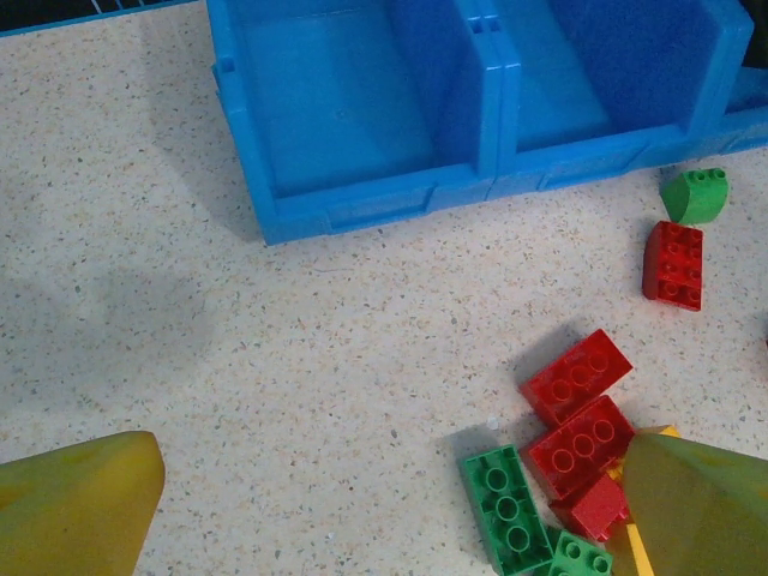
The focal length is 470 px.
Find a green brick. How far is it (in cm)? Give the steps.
Pixel: (513, 533)
Opposite edges: (477, 521), (533, 503)
Span in the image = √((533 - 477)² + (521 - 503)²) = 59 px
Actual span ≈ 3.4 cm
Distance from the camera = focal length · actual span / span in the image = 470 · 3.4 / 59 = 27.1 cm
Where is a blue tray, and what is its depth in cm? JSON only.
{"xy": [375, 113], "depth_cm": 37.5}
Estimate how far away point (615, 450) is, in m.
0.28
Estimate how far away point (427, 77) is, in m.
0.35
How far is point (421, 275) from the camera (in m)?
0.33
